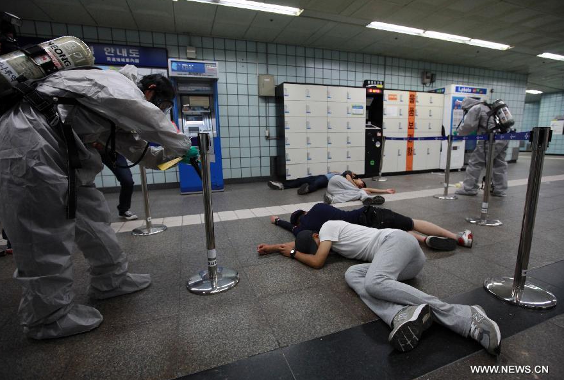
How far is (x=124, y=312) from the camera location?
56.5 inches

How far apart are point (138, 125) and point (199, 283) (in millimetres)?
1016

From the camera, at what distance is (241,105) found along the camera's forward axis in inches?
213

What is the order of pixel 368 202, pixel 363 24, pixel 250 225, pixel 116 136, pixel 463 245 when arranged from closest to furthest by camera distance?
pixel 116 136 < pixel 463 245 < pixel 250 225 < pixel 368 202 < pixel 363 24

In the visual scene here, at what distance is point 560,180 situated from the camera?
17.3ft

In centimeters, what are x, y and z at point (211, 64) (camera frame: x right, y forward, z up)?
(-115, 427, 204)

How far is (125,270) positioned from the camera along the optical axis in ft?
5.28

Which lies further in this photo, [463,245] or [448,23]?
[448,23]

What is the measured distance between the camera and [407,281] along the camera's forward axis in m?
1.67

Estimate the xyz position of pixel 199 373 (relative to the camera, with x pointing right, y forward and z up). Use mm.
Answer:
(-324, 1025, -719)

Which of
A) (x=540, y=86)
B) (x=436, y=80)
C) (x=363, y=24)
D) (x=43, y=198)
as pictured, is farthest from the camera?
(x=540, y=86)

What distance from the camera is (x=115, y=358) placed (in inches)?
43.9

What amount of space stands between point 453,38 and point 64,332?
7183 millimetres

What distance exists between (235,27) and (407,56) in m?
4.27

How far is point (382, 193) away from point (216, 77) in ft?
10.8

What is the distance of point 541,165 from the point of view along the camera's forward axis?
142cm

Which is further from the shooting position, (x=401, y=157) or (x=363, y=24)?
(x=401, y=157)

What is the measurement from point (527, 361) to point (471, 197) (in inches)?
140

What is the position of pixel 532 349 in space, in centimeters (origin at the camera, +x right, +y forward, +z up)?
(105, 110, -67)

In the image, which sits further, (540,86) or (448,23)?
(540,86)

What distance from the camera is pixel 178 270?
1923 mm

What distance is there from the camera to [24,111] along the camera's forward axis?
45.1 inches

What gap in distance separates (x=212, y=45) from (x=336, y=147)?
322 centimetres
